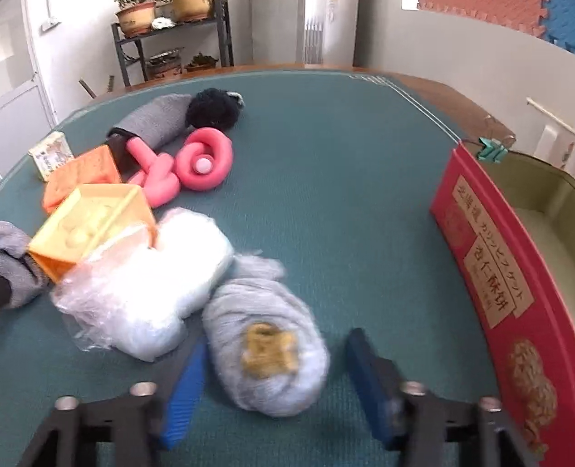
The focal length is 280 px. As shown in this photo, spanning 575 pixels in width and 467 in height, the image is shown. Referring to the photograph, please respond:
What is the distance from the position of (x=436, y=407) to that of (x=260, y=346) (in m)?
0.062

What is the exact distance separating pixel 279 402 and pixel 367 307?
7.3 centimetres

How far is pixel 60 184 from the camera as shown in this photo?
0.145m

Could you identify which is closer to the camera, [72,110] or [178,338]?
[178,338]

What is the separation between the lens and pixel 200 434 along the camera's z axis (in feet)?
0.300

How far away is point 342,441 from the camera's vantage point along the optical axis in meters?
0.091

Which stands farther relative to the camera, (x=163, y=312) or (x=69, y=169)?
(x=69, y=169)

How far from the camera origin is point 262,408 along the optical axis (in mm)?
86

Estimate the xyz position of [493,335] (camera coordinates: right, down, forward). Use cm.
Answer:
(11.2, 5.1, 11.2)

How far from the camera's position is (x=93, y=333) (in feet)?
0.272

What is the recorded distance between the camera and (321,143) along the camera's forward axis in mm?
264

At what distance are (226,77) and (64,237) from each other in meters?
0.499

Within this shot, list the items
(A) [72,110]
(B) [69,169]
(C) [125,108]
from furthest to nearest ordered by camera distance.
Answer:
(A) [72,110] → (C) [125,108] → (B) [69,169]

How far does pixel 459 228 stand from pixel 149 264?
0.173 m

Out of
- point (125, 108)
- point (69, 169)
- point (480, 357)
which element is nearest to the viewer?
point (480, 357)

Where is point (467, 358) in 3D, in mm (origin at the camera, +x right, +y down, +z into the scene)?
(96, 62, 113)

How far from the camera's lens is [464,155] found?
0.142 meters

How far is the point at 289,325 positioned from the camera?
0.095m

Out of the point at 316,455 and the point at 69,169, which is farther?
the point at 69,169

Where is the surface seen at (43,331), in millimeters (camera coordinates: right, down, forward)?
(-156, 58, 118)

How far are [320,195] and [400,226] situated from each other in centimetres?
6.1

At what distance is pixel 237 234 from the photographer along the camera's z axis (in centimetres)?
17.5

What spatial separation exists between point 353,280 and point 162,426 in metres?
0.120
